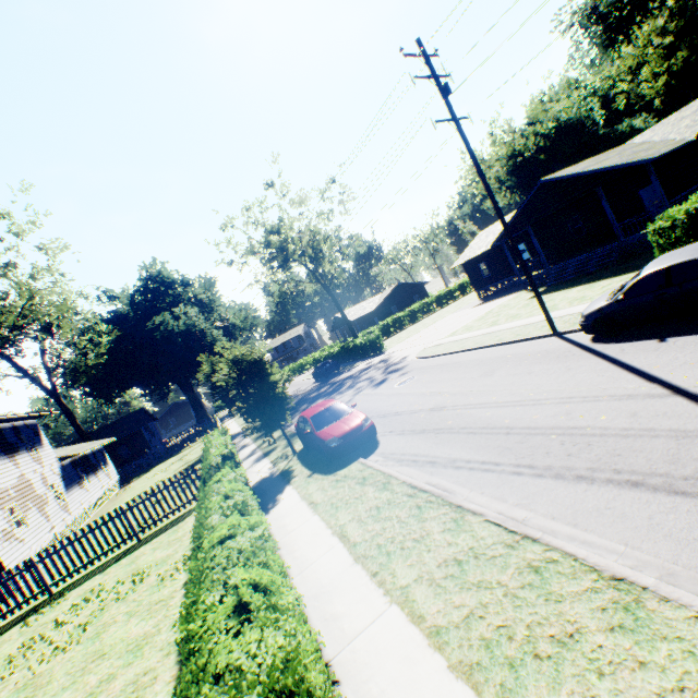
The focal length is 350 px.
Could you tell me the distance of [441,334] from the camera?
2786 centimetres

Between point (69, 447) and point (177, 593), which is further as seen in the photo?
point (69, 447)

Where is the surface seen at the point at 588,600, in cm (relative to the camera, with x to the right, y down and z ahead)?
(255, 268, 372)

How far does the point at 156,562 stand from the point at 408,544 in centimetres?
936

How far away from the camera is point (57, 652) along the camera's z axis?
8422 mm

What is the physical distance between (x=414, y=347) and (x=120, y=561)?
21.8 meters

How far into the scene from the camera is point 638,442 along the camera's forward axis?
5.75 metres

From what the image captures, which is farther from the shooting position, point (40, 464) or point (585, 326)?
point (40, 464)

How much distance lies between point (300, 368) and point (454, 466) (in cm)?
5834

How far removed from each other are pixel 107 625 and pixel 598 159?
3291cm

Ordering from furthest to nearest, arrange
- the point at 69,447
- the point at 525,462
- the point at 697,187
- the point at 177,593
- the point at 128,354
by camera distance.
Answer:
the point at 128,354 → the point at 69,447 → the point at 697,187 → the point at 177,593 → the point at 525,462

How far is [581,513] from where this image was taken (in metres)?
4.98

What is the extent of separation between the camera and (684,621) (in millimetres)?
3164

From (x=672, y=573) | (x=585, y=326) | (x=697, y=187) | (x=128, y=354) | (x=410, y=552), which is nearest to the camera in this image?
(x=672, y=573)

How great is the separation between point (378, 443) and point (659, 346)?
790 centimetres

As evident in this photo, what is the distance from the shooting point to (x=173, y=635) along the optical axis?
22.6ft

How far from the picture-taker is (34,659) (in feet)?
28.8

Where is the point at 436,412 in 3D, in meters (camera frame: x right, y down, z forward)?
(2.91, 2.11, 11.56)

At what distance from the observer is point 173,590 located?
8.66 m

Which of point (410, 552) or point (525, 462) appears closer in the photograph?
point (410, 552)

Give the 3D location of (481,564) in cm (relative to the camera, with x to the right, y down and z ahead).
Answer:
(183, 298, 482)

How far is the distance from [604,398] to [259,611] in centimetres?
769

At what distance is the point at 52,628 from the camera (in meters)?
10.0
